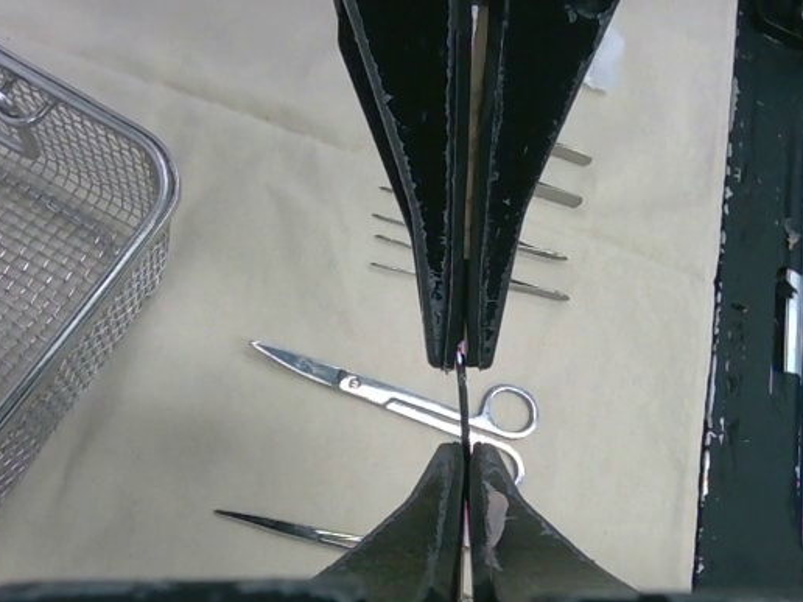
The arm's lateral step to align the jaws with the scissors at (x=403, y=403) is 1.2 in left.
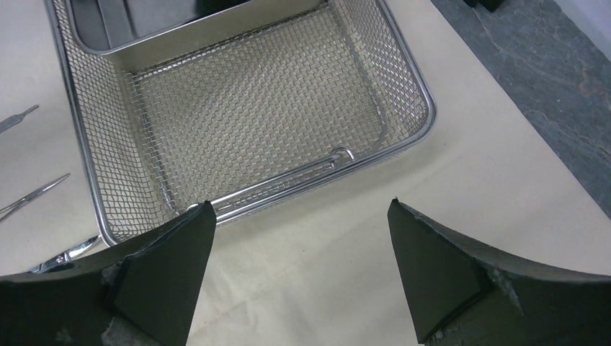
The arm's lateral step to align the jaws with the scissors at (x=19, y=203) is 10.5 in left.
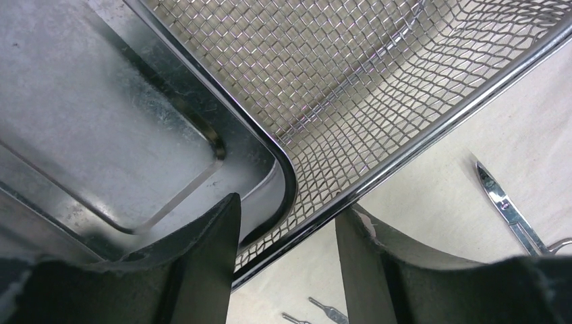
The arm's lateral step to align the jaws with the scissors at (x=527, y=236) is 6.8 in right.
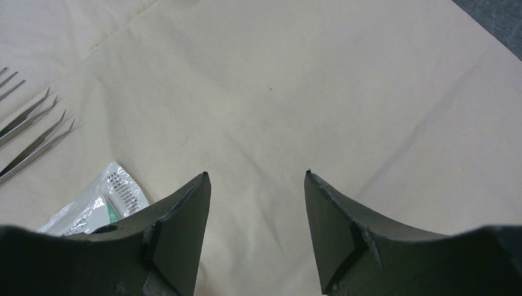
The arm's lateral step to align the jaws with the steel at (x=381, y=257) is 1.1 in right.
